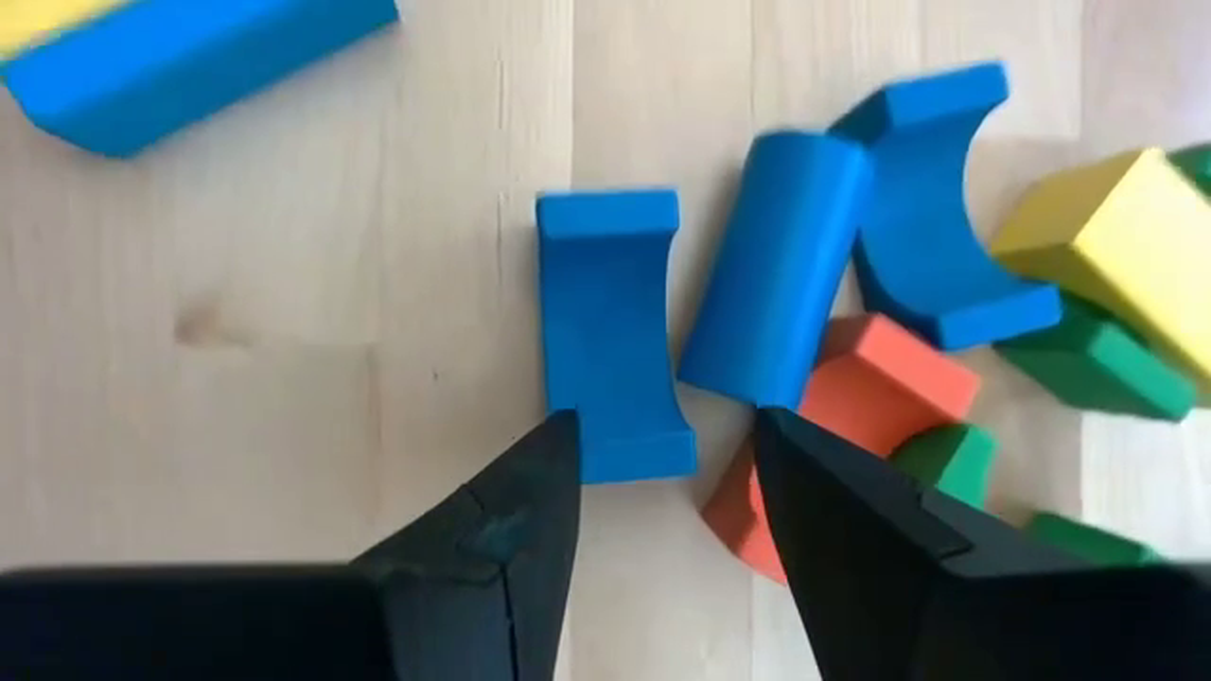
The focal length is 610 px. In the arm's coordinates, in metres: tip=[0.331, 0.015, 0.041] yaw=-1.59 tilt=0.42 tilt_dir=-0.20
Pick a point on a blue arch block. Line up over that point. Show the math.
Blue arch block: pixel (610, 330)
Spot straight below the gripper: (641, 434)
Error right in the picture ≈ -0.006 m
Error up in the picture ≈ 0.023 m
Picture right, in the arm's axes = (cos(yaw), sin(yaw)) = (cos(-1.59), sin(-1.59)) = (-0.019, -1.000)
Picture up, in the arm's axes = (-sin(yaw), cos(yaw)) = (1.000, -0.019)
Move = error right × picture right + error up × picture up = -0.006 × (-0.019, -1.000) + 0.023 × (1.000, -0.019) = (0.023, 0.006) m
Target = tip + move = (0.331, 0.015) + (0.023, 0.006) = (0.354, 0.021) m
Length of the move = √(0.023² + 0.006²) = 0.024 m
Already lined up (within 0.02 m)? 0.024 ≥ 0.02, so no
